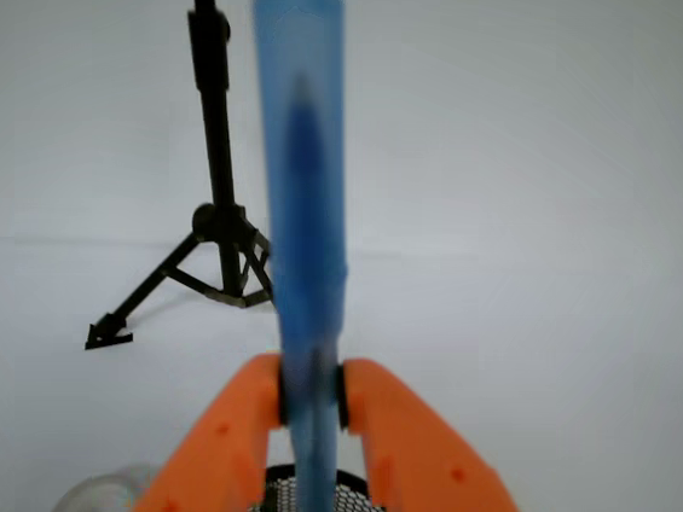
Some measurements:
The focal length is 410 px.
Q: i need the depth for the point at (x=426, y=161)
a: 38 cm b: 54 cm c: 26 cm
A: a
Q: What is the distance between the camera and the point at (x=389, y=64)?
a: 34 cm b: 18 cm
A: a
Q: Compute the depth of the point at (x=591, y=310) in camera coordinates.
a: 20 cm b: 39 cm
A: b
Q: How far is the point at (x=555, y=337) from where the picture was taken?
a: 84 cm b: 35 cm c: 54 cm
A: b
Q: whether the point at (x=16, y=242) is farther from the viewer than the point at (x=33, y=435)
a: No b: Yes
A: b
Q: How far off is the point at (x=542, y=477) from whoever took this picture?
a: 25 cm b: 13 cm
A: a
